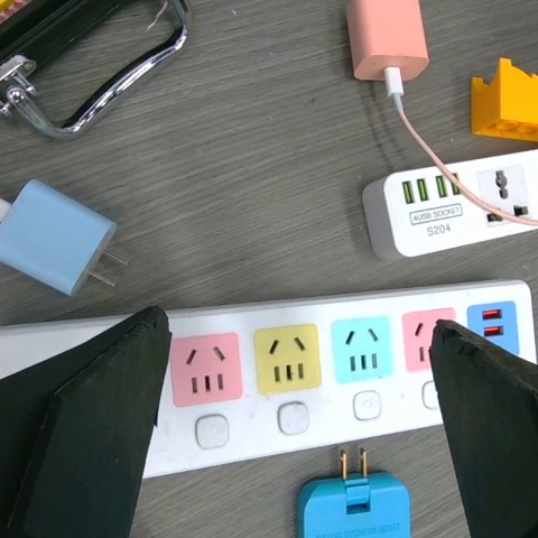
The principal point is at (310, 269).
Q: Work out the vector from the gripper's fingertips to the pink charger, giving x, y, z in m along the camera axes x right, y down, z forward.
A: [0.046, -0.160, 0.125]
